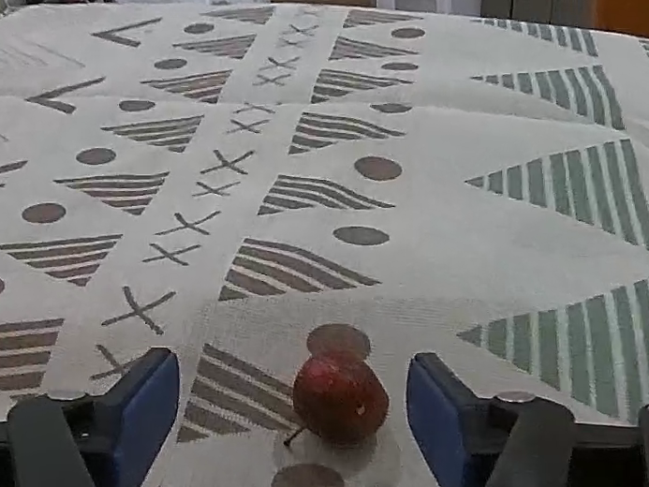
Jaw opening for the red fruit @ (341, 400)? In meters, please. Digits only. 0.026
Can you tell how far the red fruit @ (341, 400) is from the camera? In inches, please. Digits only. 6.8
